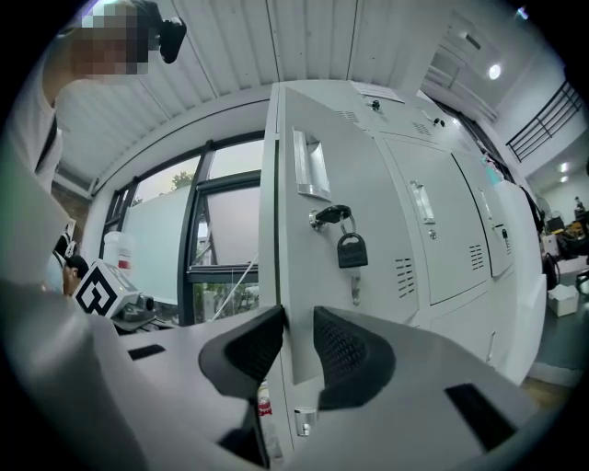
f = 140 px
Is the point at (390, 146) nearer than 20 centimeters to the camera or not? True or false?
False.
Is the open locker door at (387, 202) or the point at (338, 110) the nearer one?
The open locker door at (387, 202).
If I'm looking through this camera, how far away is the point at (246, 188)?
120.4 centimeters.
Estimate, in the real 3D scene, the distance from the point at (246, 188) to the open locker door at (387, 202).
123.6 centimeters.
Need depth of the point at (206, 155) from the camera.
126.7 centimeters.
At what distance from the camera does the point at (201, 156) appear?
124.7 centimeters.
